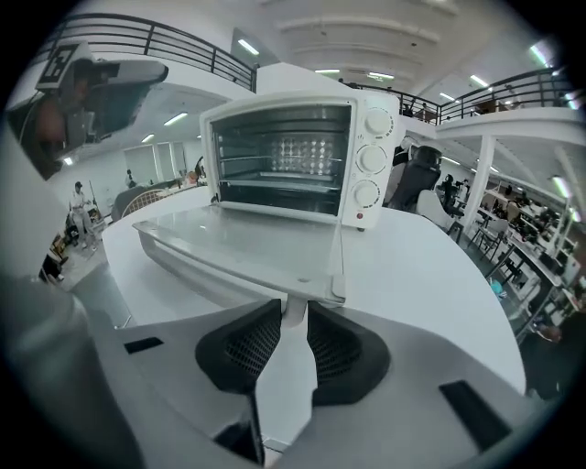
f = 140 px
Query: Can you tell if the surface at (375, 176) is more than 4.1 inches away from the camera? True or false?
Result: True
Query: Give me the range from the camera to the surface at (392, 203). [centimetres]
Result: 112.6 centimetres
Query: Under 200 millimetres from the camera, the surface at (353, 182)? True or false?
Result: False
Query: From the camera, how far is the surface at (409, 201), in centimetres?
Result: 103.6 centimetres
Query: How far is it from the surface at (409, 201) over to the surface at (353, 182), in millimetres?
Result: 1265 millimetres
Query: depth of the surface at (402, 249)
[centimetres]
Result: 25.6 centimetres
